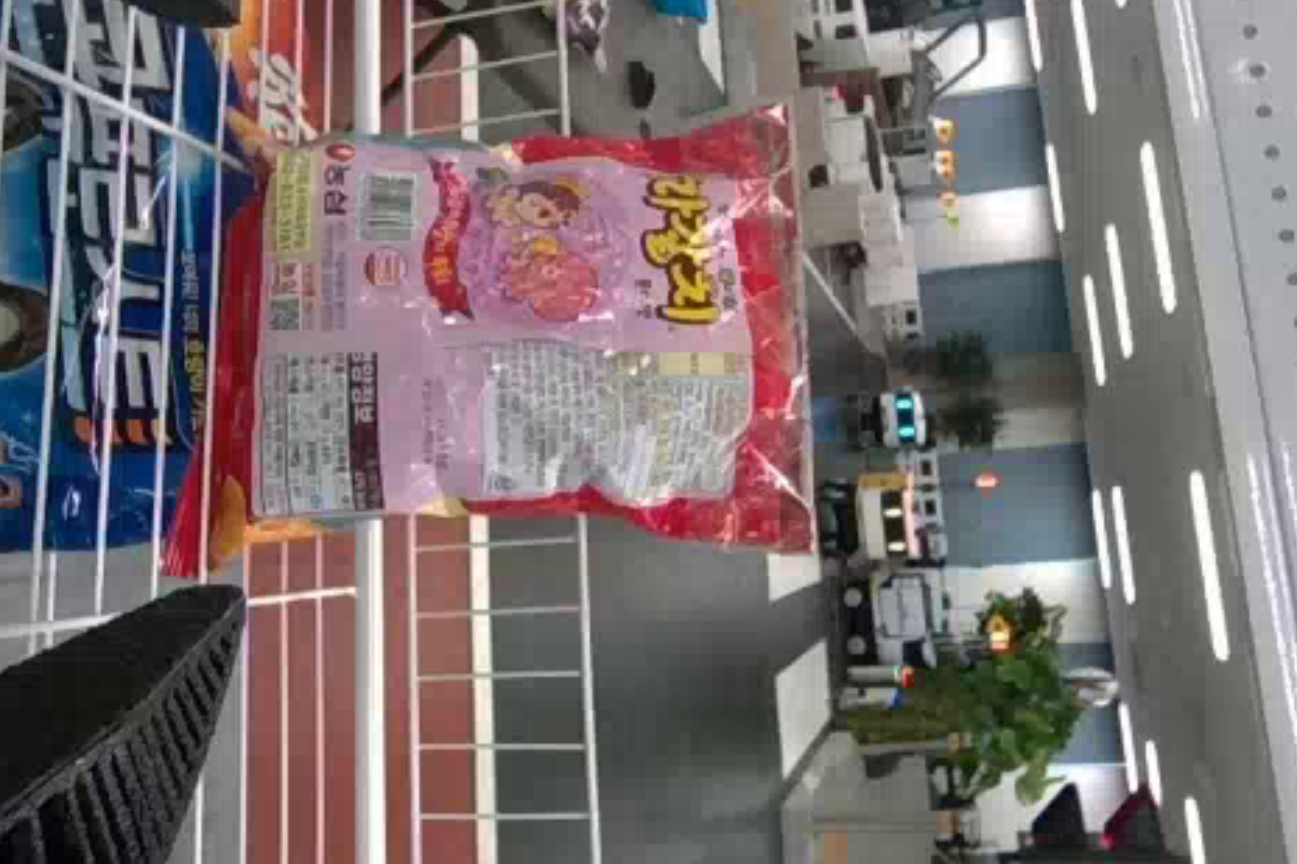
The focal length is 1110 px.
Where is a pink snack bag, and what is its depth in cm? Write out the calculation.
Position in the image: (532, 334)
Edge pixels: (252, 331), (800, 331)
Apparent size = 800 − 252 = 548 px
True size ≈ 19.7 cm
Distance = focal length × true size / apparent size = 1110 × 19.7 / 548 = 39.9 cm
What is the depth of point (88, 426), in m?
0.407
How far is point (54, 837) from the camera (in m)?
0.112
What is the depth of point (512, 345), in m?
0.379
